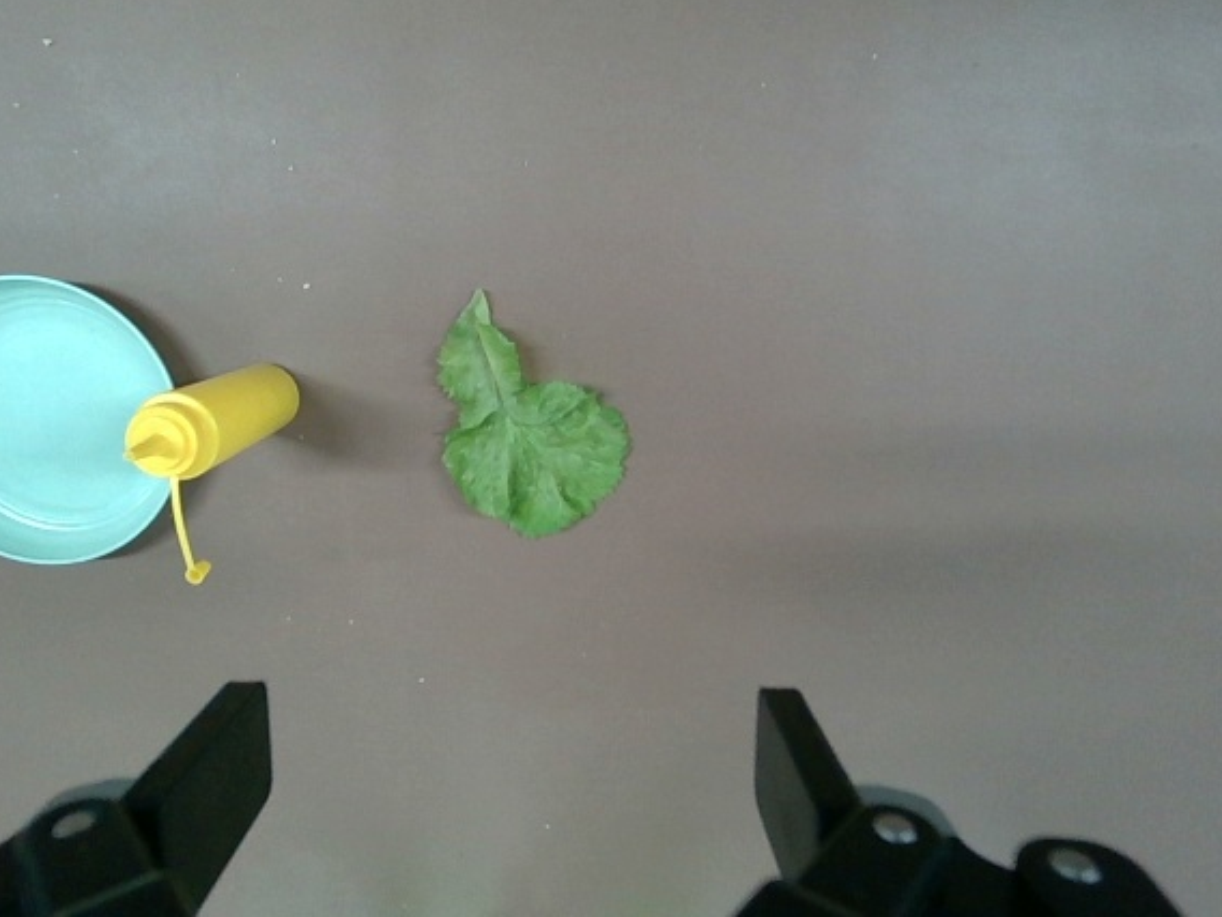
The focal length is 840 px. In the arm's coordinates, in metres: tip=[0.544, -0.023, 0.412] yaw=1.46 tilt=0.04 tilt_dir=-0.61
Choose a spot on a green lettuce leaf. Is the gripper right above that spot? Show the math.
Green lettuce leaf: pixel (534, 455)
Spot straight below the gripper: (565, 402)
Offset right in the image ≈ -0.022 m
Offset up in the image ≈ -0.038 m
Image right, in the arm's axes = (cos(yaw), sin(yaw)) = (cos(1.46), sin(1.46)) = (0.111, 0.994)
Image up, in the arm's axes = (-sin(yaw), cos(yaw)) = (-0.994, 0.111)
Move = offset right · image right + offset up · image up = -0.022 · (0.111, 0.994) + (-0.038) · (-0.994, 0.111) = (0.035, -0.026) m
Goal = tip + move = (0.544, -0.023) + (0.035, -0.026) = (0.579, -0.049) m
Distance to move = √(0.035² + (-0.026)²) = 0.044 m
Lined up (within 0.02 m)? 0.044 ≥ 0.02, so no
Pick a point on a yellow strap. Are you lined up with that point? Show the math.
Yellow strap: pixel (194, 573)
Spot straight below the gripper: (565, 402)
Offset right in the image ≈ -0.212 m
Offset up in the image ≈ -0.082 m
Image right, in the arm's axes = (cos(yaw), sin(yaw)) = (cos(1.46), sin(1.46)) = (0.111, 0.994)
Image up, in the arm's axes = (-sin(yaw), cos(yaw)) = (-0.994, 0.111)
Move = offset right · image right + offset up · image up = -0.212 · (0.111, 0.994) + (-0.082) · (-0.994, 0.111) = (0.058, -0.220) m
Goal = tip + move = (0.544, -0.023) + (0.058, -0.220) = (0.602, -0.243) m
Distance to move = √(0.058² + (-0.220)²) = 0.228 m
Lined up (within 0.02 m)? 0.228 ≥ 0.02, so no
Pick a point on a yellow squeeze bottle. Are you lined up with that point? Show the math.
Yellow squeeze bottle: pixel (186, 431)
Spot straight below the gripper: (565, 402)
Offset right in the image ≈ -0.192 m
Offset up in the image ≈ 0.008 m, ignoring height (the point only appears below the landing spot because of the viewpoint)
Image right, in the arm's axes = (cos(yaw), sin(yaw)) = (cos(1.46), sin(1.46)) = (0.111, 0.994)
Image up, in the arm's axes = (-sin(yaw), cos(yaw)) = (-0.994, 0.111)
Move = offset right · image right + offset up · image up = -0.192 · (0.111, 0.994) + 0.008 · (-0.994, 0.111) = (-0.029, -0.190) m
Goal = tip + move = (0.544, -0.023) + (-0.029, -0.190) = (0.515, -0.213) m
Distance to move = √((-0.029)² + (-0.190)²) = 0.192 m
Lined up (within 0.02 m)? 0.192 ≥ 0.02, so no
